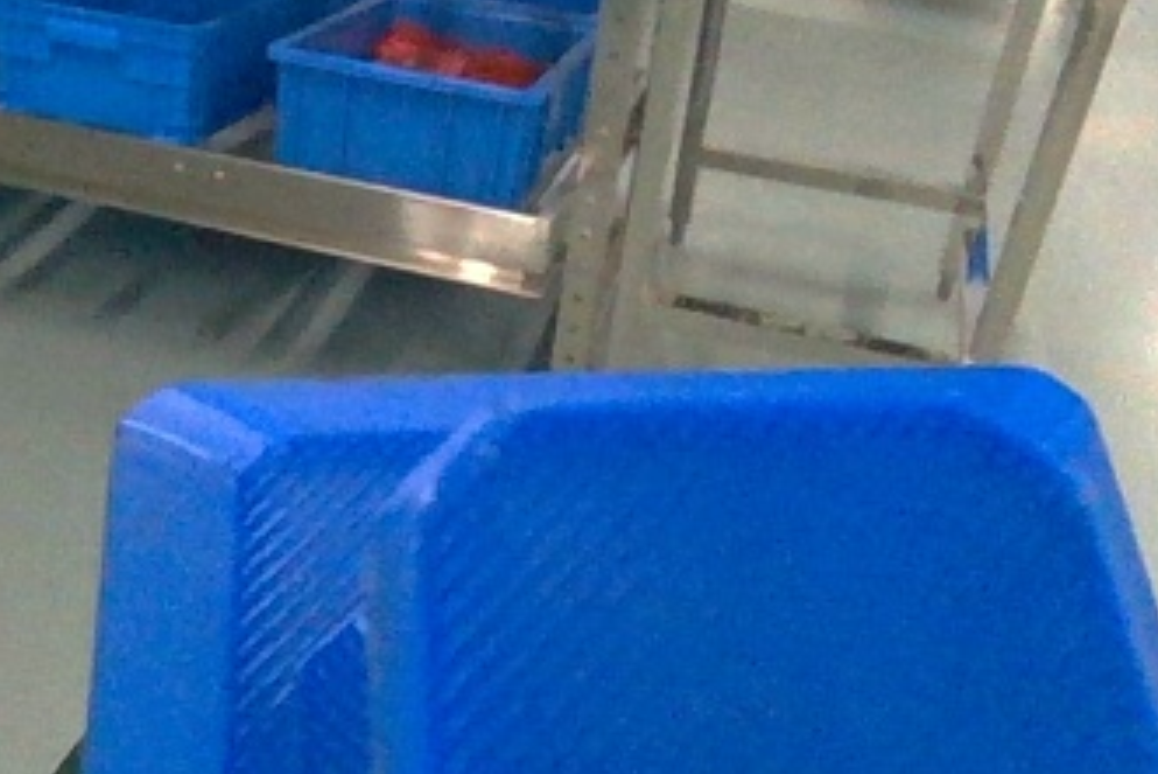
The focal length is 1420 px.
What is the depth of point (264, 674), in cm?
6.9
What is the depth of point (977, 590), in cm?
6.2
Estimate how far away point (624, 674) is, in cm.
6.1
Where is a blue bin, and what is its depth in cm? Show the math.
Position in the image: (404, 127)
Opposite edges: (279, 61), (574, 120)
Span in the image = √((574 − 279)² + (120 − 61)²) = 301 px
Physical span ≈ 39.5 cm
Depth = focal length × physical span / span in the image = 1420 × 39.5 / 301 = 186.3 cm
